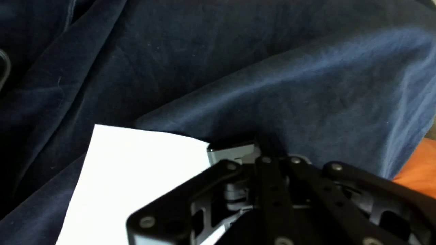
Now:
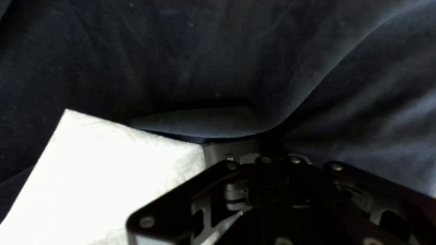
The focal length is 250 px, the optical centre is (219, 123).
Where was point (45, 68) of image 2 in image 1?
[108, 88]
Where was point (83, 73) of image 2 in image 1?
[130, 90]
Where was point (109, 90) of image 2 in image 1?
[145, 99]
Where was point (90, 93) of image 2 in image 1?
[134, 102]
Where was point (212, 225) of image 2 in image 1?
on the gripper
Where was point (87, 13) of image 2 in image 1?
[131, 55]
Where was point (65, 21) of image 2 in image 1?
[119, 60]
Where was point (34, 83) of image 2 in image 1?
[102, 98]
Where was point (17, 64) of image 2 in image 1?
[93, 87]
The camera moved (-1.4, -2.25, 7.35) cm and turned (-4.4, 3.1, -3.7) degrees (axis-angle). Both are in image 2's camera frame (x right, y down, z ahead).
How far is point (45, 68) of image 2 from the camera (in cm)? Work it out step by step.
In image 1: (108, 88)
Lens distortion: small
Corrected for the turn = (108, 88) rotated by (4.4, -3.1, 3.7) degrees = (93, 59)
Shift in x = 93 − 45 = 48 px
Pixels from centre = 93 − 219 = -126 px
Depth = (focal length × move right − pixels from centre × move ahead) ÷ shift = (250 × (-1.4) − (-126) × 7.35) ÷ 48 = (-350 − (-926.1)) ÷ 48 = 576.1 ÷ 48 = 12.0 cm
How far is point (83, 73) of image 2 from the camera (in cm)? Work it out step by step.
In image 1: (130, 90)
Lens distortion: small
Corrected for the turn = (130, 90) rotated by (4.4, -3.1, 3.7) degrees = (116, 63)
Shift in x = 116 − 83 = 33 px
Pixels from centre = 116 − 219 = -103 px
Depth = (focal length × move right − pixels from centre × move ahead) ÷ shift = (250 × (-1.4) − (-103) × 7.35) ÷ 33 = (-350 − (-757.05)) ÷ 33 = 407.05 ÷ 33 = 12.3 cm
